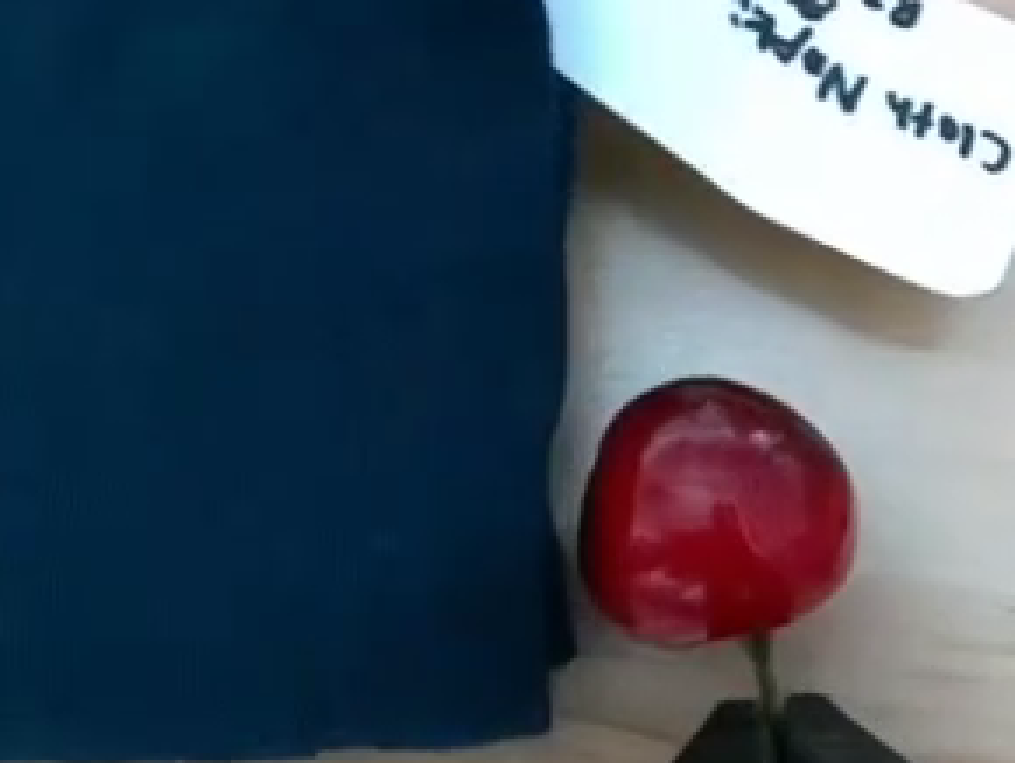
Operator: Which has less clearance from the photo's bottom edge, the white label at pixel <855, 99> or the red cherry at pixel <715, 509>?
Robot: The red cherry.
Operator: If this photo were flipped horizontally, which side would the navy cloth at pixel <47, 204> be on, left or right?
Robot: Right.
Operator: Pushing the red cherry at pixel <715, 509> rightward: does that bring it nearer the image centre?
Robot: No.
